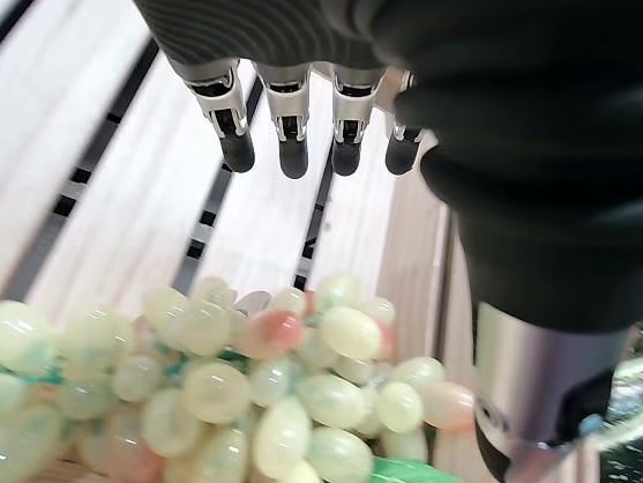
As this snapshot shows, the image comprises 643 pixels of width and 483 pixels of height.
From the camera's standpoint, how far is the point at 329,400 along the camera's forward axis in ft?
0.496

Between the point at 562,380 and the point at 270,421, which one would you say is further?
the point at 270,421

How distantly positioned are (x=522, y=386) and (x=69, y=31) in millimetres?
290

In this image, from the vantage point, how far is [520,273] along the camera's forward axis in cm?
6.0

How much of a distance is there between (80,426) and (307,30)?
6.35 inches

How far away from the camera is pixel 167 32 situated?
0.268 ft

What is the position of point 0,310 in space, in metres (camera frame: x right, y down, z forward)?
(-0.128, 0.028, 0.144)

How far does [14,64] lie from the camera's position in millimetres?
205

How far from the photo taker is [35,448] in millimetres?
123

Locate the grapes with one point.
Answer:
(234,402)

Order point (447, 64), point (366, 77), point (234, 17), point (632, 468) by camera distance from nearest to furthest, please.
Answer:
point (447, 64) < point (234, 17) < point (366, 77) < point (632, 468)

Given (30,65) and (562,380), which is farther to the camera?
(30,65)

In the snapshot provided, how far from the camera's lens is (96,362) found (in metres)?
0.150

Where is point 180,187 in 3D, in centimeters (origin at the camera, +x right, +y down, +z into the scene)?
(-8.7, -3.3, 22.5)

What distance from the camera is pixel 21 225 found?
0.623 ft

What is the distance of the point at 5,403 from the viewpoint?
131 mm

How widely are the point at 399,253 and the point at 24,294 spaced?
230 mm

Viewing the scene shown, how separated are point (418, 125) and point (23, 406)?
170 mm
